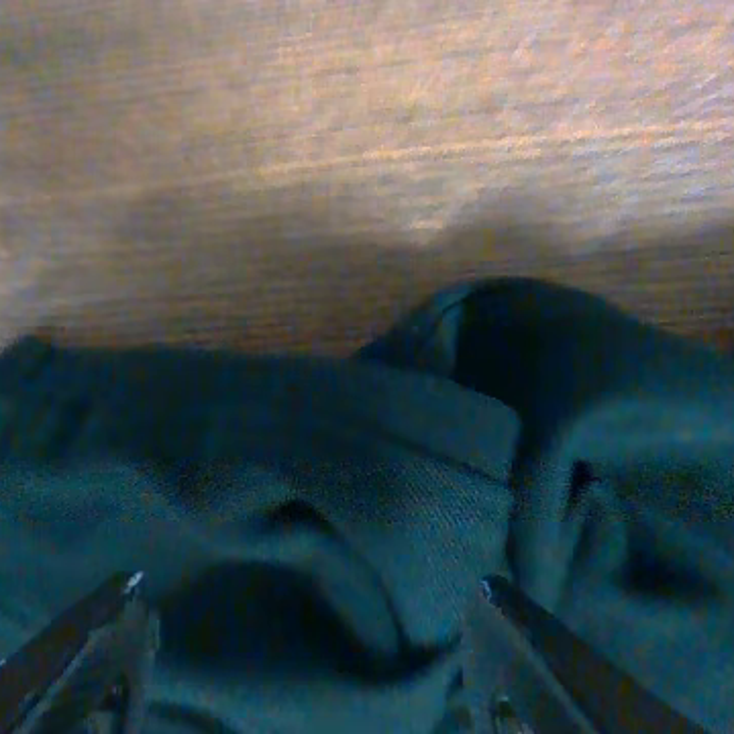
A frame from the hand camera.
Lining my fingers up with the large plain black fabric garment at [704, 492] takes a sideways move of 87 mm to the right.
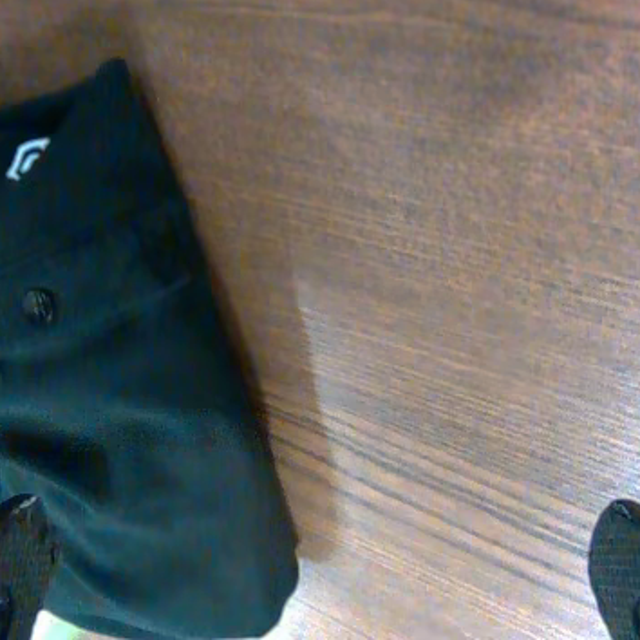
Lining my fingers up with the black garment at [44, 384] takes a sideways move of 97 mm to the left.
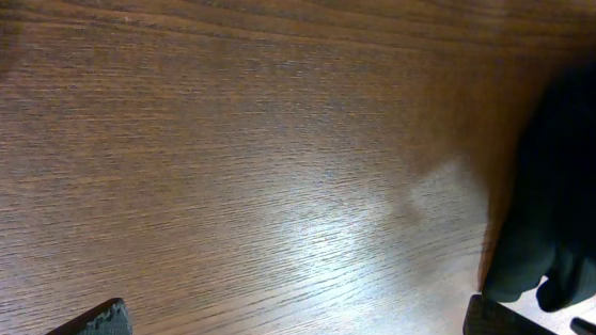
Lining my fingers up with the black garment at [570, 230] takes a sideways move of 200 mm to the right.
